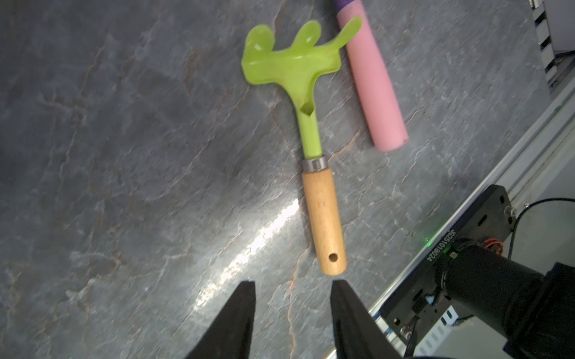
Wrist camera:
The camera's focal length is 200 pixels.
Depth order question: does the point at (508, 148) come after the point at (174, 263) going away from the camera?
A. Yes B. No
A
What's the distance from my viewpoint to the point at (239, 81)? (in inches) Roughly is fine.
5 inches
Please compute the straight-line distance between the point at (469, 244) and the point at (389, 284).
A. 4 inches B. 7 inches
A
